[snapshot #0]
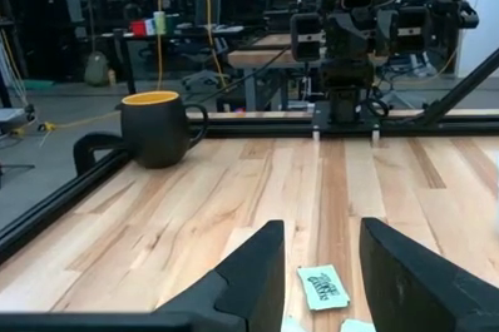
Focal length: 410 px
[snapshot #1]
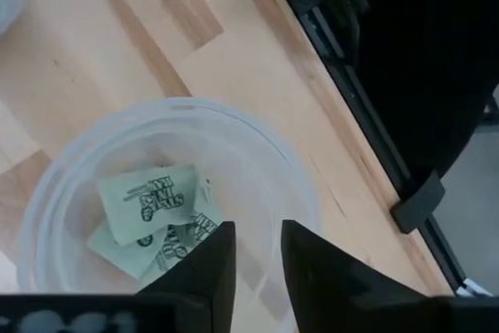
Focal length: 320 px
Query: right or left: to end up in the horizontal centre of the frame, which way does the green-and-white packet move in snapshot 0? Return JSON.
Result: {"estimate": "left"}
